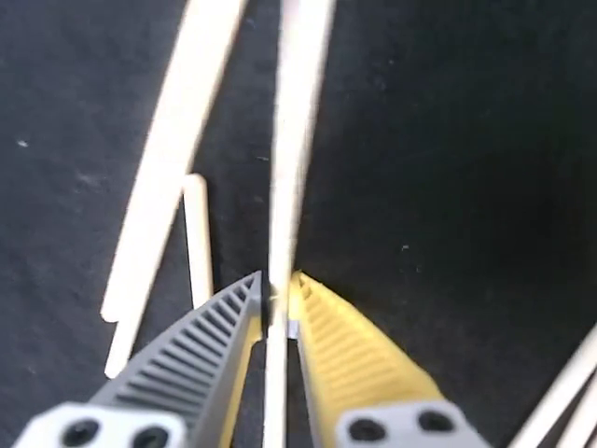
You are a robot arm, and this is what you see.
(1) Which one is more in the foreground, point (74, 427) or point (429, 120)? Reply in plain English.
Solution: Comparing point (74, 427) with point (429, 120), the nearer to the camera is point (74, 427).
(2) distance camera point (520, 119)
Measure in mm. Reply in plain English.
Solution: The camera is separated from point (520, 119) by 107 millimeters.
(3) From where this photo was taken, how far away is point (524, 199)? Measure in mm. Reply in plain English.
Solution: Along the camera's viewing axis, point (524, 199) is 115 millimeters out.
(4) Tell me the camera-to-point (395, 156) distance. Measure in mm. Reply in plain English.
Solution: Point (395, 156) sits 113 millimeters from the camera.
